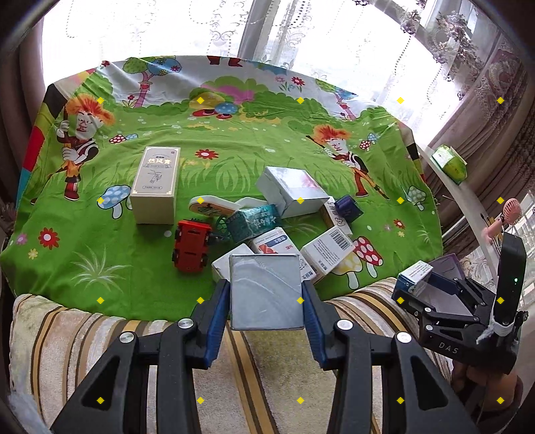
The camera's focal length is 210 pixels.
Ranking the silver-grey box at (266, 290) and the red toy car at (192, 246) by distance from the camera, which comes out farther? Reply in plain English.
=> I'd go with the red toy car.
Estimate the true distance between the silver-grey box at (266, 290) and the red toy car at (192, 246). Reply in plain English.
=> Close to 4.5 in.
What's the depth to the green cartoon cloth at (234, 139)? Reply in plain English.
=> 15.0 in from the camera.
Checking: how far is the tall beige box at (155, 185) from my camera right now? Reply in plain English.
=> About 8.0 in from the camera.
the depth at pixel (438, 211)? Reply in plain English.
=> About 39.0 in from the camera.
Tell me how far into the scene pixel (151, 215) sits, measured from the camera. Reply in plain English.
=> I'd estimate 8.5 in.
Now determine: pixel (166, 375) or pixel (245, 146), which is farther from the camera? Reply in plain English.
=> I'd go with pixel (245, 146).
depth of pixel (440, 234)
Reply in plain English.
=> Pixel (440, 234) sits about 15.4 in away.
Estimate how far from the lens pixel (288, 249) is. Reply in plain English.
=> 8.4 in, roughly.
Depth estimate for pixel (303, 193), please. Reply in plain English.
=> Estimated at 10.3 in.
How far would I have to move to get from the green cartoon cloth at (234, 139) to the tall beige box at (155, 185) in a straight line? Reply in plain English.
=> I get 9.1 in.
